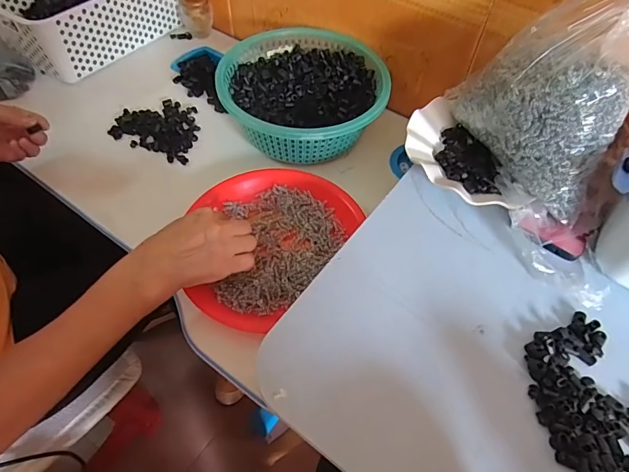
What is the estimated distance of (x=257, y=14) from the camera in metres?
0.718

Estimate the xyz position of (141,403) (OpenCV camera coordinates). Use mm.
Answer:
(-388, 375, 936)

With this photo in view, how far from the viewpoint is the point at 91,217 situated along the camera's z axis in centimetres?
53.6

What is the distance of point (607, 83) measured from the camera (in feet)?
1.227

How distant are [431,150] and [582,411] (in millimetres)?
316

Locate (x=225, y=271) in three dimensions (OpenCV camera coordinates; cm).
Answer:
(-9.1, 3.6, 42.8)

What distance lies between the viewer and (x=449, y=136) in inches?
21.36

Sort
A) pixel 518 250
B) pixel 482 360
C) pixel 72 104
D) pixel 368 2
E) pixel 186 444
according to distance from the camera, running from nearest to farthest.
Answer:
pixel 482 360 < pixel 518 250 < pixel 368 2 < pixel 72 104 < pixel 186 444

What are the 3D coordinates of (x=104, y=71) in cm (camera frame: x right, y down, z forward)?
(-35.7, -28.0, 71.0)

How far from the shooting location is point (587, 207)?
0.454m

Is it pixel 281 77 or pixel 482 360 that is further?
pixel 281 77

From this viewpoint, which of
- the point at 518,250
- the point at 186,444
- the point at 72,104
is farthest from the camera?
the point at 186,444

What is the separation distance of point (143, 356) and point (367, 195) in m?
0.715

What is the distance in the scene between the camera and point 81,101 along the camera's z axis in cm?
65.8

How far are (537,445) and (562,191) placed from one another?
0.252 meters

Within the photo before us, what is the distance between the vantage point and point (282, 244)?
51.9 cm

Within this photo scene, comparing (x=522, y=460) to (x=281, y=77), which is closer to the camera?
(x=522, y=460)

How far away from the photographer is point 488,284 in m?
0.432

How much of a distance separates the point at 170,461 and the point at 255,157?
0.717 m

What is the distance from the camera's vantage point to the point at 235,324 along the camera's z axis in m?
0.449

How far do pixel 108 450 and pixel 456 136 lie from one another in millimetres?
785

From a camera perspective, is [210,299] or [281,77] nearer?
[210,299]

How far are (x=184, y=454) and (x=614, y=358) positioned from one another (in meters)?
0.870
